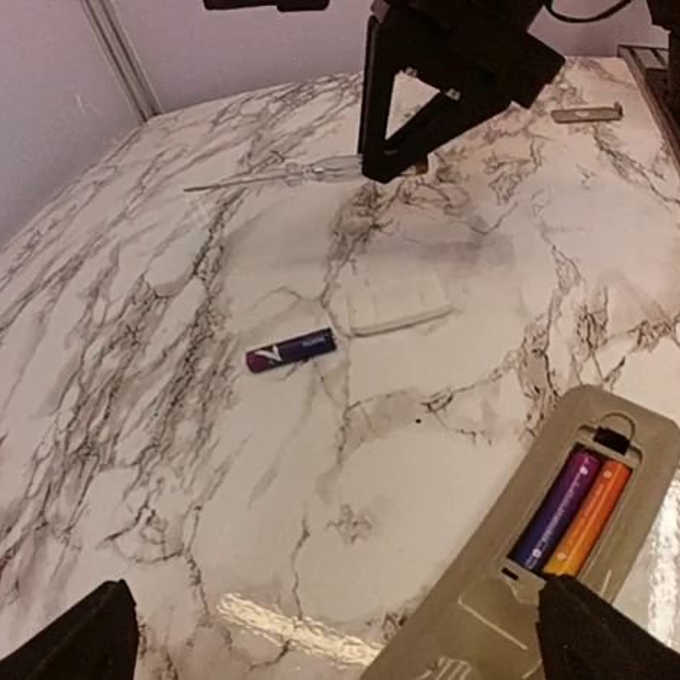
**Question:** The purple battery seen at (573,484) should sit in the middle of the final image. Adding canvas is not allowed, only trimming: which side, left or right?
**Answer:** left

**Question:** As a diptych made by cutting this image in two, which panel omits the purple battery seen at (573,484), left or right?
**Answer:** left

